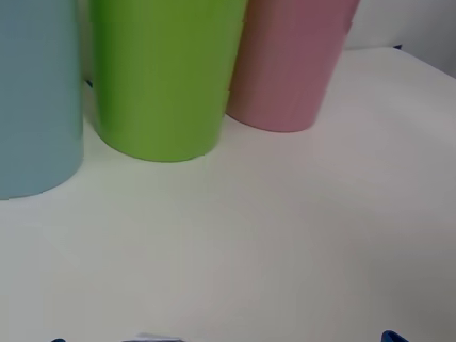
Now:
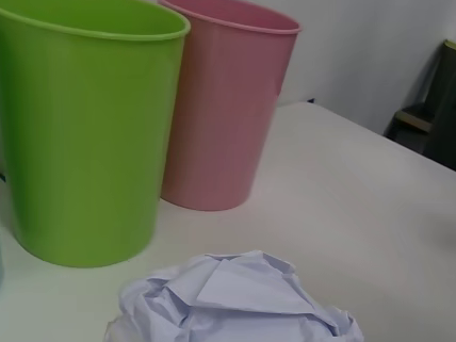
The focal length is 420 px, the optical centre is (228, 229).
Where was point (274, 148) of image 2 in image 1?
[348, 85]
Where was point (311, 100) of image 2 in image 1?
[398, 46]
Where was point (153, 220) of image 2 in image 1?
[217, 127]
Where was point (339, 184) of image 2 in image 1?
[411, 124]
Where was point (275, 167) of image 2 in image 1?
[346, 102]
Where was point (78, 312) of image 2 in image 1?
[141, 194]
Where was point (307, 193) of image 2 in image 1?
[374, 128]
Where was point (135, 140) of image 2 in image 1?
[206, 38]
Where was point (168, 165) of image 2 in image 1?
[238, 82]
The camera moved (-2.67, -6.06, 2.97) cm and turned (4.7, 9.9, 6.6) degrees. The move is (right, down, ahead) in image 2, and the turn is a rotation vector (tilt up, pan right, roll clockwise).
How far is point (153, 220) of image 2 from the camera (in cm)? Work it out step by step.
Same point in image 1: (217, 127)
Lens distortion: small
Corrected for the turn = (217, 127) rotated by (-4.7, -9.9, -6.6) degrees = (134, 167)
Parallax in y = 167 - 220 = -53 px
Pixels from centre = 167 - 229 = -62 px
Depth = (focal length * move down - pixels from centre * move ahead) / parallax = (420 * (-6.06) - (-62) * 2.97) / (-53) = (-2545.2 - (-184.14)) / (-53) = -2361.06 / (-53) = 44.5 cm
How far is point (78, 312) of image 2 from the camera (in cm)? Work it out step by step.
Same point in image 1: (141, 194)
Lens distortion: small
Corrected for the turn = (141, 194) rotated by (-4.7, -9.9, -6.6) degrees = (60, 243)
Parallax in y = 243 - 312 = -69 px
Pixels from centre = 243 - 229 = 14 px
Depth = (focal length * move down - pixels from centre * move ahead) / parallax = (420 * (-6.06) - 14 * 2.97) / (-69) = (-2545.2 - 41.58) / (-69) = -2586.78 / (-69) = 37.5 cm
